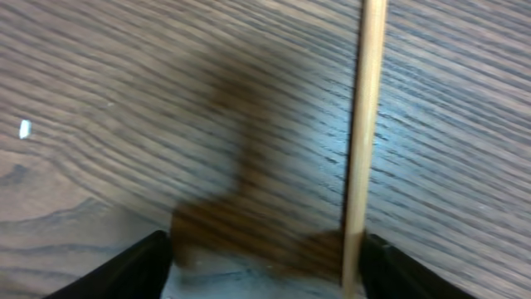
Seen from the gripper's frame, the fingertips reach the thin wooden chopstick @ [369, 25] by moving 37 millimetres to the right, 70 millimetres up and 34 millimetres forward.
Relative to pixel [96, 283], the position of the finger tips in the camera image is higher.
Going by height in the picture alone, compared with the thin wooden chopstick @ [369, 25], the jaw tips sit lower.
